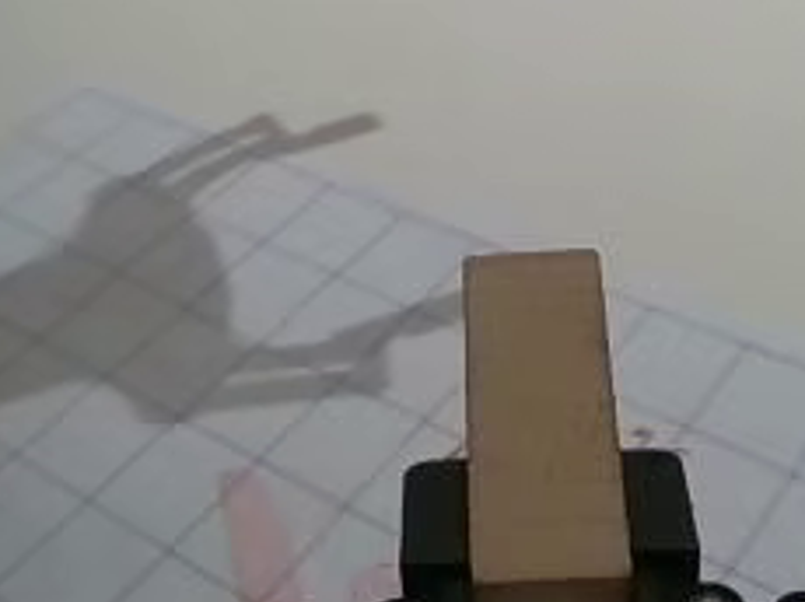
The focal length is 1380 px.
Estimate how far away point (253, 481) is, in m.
0.311
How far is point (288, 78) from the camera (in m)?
0.431
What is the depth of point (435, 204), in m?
0.378
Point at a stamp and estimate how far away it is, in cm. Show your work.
Pixel: (537, 432)
Opposite edges: (471, 470), (622, 460)
Apparent size = √((622 − 471)² + (470 − 460)²) = 151 px
Actual size ≈ 1.8 cm
Depth = focal length × actual size / apparent size = 1380 × 1.8 / 151 = 16.5 cm
